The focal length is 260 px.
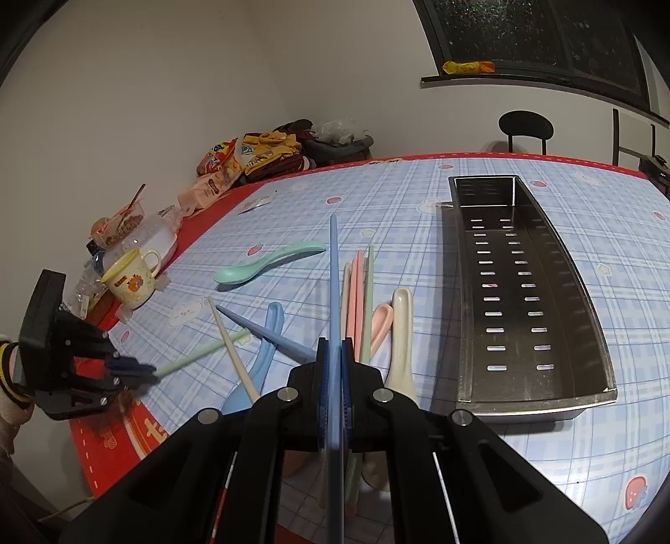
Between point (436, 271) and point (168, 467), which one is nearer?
point (168, 467)

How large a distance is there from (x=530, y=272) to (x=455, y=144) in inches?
44.52

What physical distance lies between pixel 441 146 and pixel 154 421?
4.500 ft

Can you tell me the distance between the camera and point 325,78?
102.7 cm

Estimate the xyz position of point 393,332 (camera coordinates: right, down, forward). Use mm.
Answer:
(45, 40, 184)

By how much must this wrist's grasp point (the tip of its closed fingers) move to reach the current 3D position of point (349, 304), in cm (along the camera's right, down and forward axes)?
(1.2, -1.6, 7.9)

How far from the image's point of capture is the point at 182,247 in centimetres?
52.6

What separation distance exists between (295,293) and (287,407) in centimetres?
19.5

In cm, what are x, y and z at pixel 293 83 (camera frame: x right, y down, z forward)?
(-21.6, -105.2, 109.3)

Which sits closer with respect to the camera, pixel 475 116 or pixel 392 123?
pixel 475 116

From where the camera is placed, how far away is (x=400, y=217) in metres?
0.322

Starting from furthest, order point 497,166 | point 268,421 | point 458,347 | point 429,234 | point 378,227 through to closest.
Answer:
point 497,166 → point 378,227 → point 429,234 → point 458,347 → point 268,421

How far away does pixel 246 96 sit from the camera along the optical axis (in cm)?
96.2

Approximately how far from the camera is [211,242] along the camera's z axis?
47.9 centimetres

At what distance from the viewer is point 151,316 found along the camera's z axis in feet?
1.099

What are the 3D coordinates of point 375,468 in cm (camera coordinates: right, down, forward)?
(2.4, 10.9, 11.8)

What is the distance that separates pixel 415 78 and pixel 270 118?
749 mm

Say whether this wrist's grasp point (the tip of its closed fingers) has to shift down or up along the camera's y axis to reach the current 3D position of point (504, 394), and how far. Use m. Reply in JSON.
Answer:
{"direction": "down", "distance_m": 0.037}

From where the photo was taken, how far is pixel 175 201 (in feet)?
2.509

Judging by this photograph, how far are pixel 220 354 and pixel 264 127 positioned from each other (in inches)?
47.98

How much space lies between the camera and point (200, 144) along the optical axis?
32.04 inches

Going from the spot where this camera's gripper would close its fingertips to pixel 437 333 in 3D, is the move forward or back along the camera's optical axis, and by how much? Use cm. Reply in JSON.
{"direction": "forward", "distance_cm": 4.9}

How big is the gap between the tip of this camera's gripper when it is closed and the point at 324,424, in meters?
0.054

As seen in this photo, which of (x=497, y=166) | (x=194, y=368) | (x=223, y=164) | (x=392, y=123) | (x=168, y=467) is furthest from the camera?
(x=392, y=123)

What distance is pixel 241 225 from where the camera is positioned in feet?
1.602

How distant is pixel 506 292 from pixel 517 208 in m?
0.149
